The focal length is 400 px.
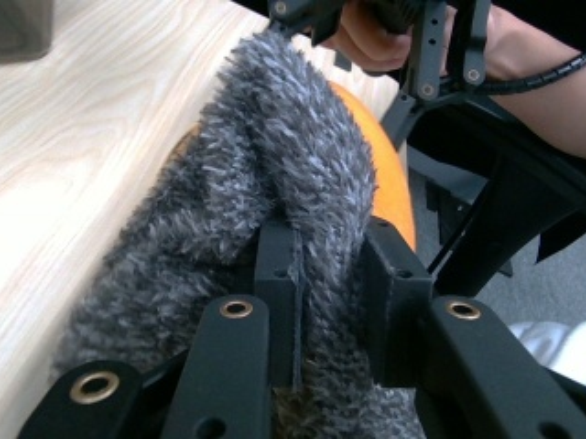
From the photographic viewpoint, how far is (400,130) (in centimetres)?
18.2

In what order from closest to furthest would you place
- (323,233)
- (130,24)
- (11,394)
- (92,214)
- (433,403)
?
(433,403) < (323,233) < (11,394) < (92,214) < (130,24)

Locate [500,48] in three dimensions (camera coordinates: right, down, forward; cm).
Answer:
(16.2, -13.3, 30.9)

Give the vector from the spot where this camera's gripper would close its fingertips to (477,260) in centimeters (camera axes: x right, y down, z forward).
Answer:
(21.8, 4.3, 37.6)

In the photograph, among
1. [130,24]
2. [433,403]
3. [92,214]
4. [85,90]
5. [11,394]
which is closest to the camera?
[433,403]

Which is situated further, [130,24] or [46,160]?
[130,24]

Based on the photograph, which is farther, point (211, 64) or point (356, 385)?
point (211, 64)

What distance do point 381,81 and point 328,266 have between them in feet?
1.42

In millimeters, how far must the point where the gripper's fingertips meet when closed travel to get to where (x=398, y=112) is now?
97

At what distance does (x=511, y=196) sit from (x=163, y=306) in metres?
0.43

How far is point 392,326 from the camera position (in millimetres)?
77

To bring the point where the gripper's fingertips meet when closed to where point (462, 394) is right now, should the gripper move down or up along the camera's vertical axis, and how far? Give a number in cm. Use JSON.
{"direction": "down", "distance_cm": 1.7}

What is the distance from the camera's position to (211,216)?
10.1cm

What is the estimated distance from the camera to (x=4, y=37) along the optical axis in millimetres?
258

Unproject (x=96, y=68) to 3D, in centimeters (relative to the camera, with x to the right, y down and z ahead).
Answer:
(-15.1, -11.6, 30.2)

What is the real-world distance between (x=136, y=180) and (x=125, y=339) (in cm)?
16.3

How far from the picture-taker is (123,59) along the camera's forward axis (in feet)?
1.05

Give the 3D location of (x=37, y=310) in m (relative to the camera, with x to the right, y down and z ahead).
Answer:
(-0.118, 0.042, 0.182)

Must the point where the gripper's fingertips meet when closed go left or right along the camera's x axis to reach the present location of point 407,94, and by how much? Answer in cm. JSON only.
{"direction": "right", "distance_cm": 4.3}

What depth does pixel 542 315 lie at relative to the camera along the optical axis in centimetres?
138.5

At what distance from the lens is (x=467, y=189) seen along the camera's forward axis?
155.9 cm

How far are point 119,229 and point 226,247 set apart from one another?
0.15 m

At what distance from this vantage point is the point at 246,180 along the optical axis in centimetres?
10.0

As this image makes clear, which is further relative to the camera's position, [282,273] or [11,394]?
[11,394]

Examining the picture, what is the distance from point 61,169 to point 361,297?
0.708 ft

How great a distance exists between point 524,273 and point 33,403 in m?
1.66

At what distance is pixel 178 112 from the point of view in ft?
1.00
